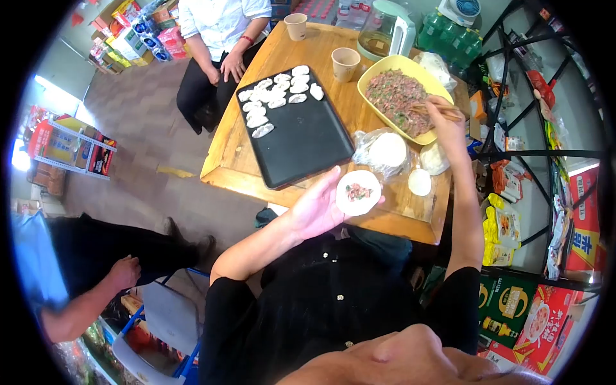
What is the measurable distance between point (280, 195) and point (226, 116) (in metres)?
0.278

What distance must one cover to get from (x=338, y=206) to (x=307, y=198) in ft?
0.195

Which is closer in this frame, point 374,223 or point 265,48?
point 374,223

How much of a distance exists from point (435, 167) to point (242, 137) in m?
0.506

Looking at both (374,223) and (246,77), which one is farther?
(246,77)

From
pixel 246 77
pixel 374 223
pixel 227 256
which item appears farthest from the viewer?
pixel 246 77

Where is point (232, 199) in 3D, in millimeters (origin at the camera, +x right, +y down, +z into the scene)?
(-478, 21, 1116)

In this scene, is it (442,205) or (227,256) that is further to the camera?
(442,205)

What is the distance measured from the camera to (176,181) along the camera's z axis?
113.9 cm

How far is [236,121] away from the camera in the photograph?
0.481 meters

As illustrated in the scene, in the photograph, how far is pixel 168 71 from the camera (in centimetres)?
144.7

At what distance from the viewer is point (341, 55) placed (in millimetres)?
457

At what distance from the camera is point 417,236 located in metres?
0.446

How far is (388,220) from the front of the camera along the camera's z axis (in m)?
0.448

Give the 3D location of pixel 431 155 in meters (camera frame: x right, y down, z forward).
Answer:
(0.298, -0.102, 0.421)

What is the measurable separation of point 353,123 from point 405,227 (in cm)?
29.4

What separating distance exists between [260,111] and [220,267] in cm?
38.7

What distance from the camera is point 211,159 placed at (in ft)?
1.550

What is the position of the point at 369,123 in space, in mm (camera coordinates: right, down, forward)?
(149, -190, 476)

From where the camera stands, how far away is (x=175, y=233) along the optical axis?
3.459 ft

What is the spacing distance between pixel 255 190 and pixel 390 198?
0.325m

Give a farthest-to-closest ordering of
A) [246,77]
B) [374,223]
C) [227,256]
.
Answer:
[246,77], [374,223], [227,256]

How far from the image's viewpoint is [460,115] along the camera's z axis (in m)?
0.261
